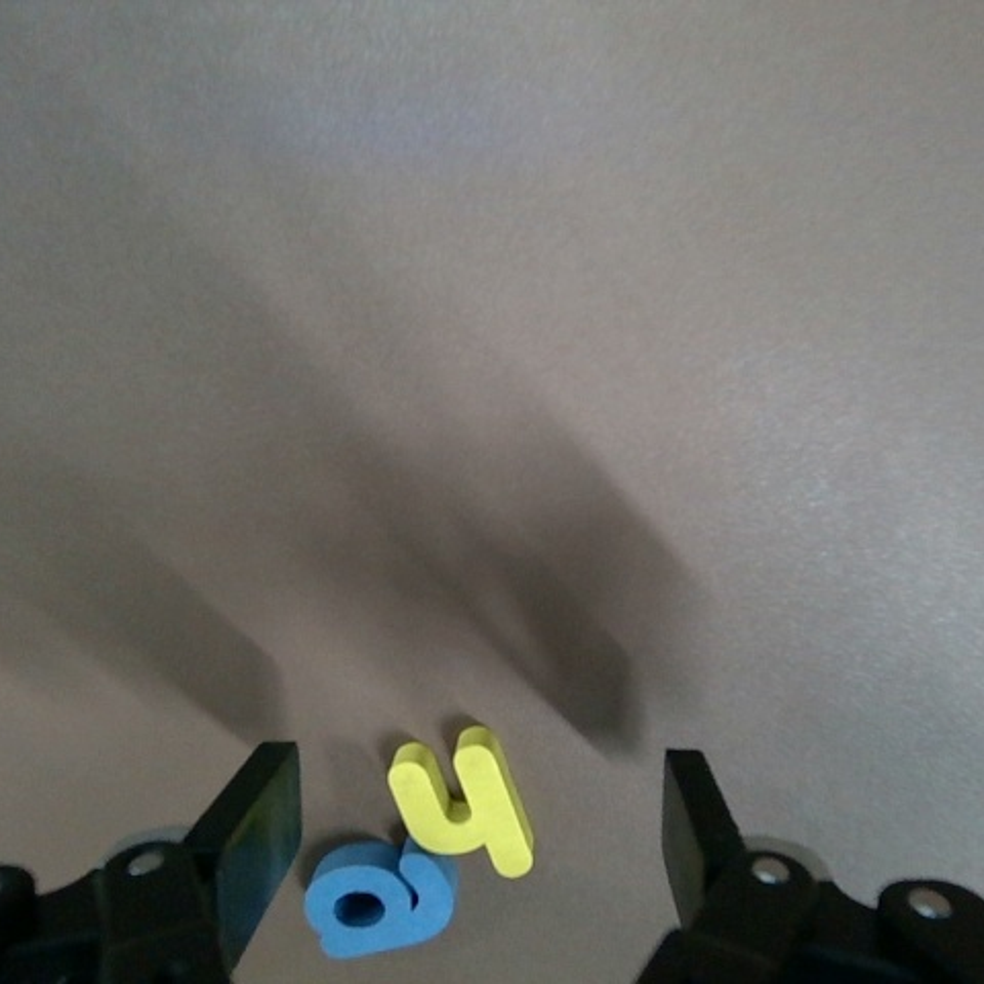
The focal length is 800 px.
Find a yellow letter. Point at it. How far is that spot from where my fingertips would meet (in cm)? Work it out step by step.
Where the fingertips would meet: at (481, 801), depth ≈ 16.4 cm
Yellow letter: at (445, 825), depth ≈ 16.4 cm
Ahead = object depth - fingertip depth = 16.4 - 16.4 = 0.0 cm
Right of the fingertips ≈ -0.7 cm
Down from the fingertips ≈ 0.5 cm
Total distance = sqrt(ahead^2 + right^2 + down^2) = sqrt(0.0^2 + (-0.7)^2 + 0.5^2) = 0.9 cm
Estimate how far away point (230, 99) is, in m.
0.135
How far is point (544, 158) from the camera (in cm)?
13.7
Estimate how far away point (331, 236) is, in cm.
14.1
